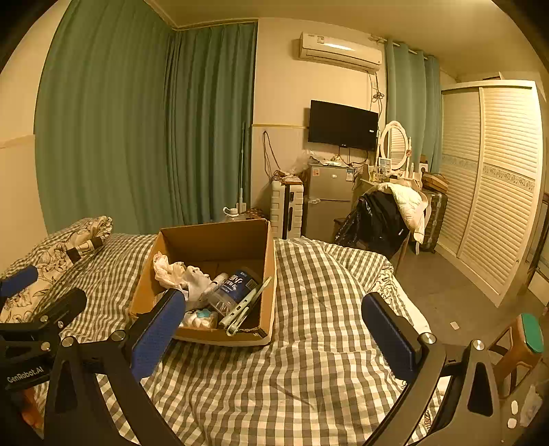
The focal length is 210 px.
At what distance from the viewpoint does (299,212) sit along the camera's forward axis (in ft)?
5.802

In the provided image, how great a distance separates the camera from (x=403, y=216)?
96.5cm

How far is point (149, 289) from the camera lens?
1.018 feet

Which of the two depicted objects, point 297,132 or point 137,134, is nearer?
point 137,134

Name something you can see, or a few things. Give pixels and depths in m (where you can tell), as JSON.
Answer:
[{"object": "pale green hanger", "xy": [245, 302]}, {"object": "blue label", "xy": [236, 285], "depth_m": 0.320}, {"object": "stool", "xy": [525, 340]}]

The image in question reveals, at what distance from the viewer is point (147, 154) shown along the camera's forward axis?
61.04 inches

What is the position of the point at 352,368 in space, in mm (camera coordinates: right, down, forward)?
(97, 171, 206)

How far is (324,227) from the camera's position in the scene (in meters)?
1.863

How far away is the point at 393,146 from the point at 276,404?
232.7 centimetres

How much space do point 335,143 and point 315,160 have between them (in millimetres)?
321

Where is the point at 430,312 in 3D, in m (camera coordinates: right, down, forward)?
(1.142, 0.606, 1.145)

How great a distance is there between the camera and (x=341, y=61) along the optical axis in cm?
153.3

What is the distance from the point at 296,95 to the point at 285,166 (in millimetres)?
735

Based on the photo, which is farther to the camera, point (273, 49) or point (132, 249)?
point (273, 49)

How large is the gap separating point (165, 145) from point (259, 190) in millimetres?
1129

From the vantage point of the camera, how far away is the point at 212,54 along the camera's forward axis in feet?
5.156

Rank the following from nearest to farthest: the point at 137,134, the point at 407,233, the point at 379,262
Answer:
the point at 379,262, the point at 407,233, the point at 137,134

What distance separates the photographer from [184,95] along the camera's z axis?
1.741 metres
